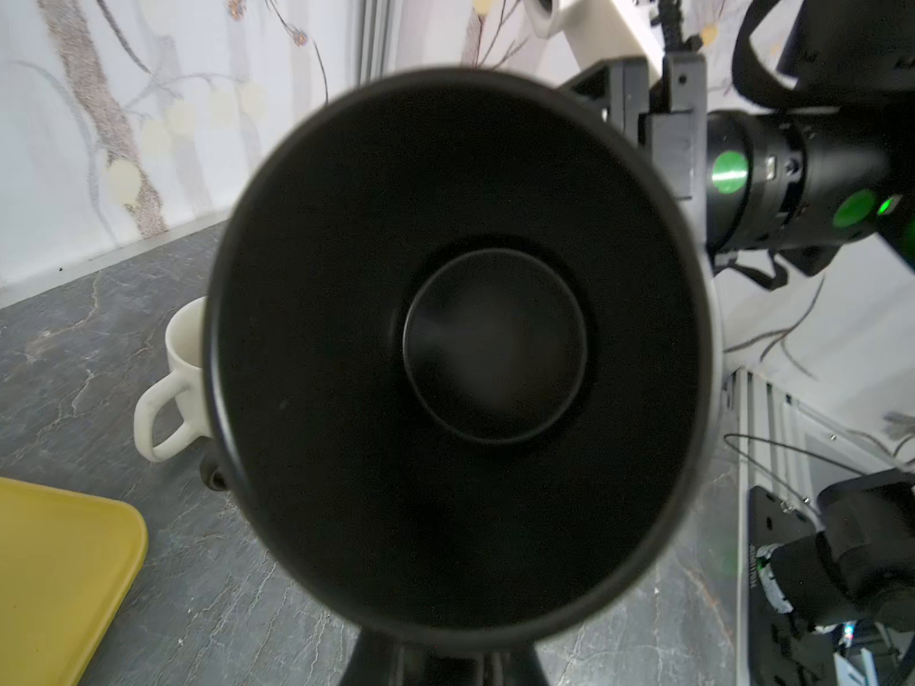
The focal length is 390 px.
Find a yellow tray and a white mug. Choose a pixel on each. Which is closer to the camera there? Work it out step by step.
Yellow tray: at (7, 561), depth ≈ 25.1 cm
White mug: at (182, 386), depth ≈ 27.9 cm
Compare the depths: 25.1 < 27.9
Closer to the camera: yellow tray
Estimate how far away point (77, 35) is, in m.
0.356
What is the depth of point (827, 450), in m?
0.543
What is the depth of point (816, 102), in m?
0.160
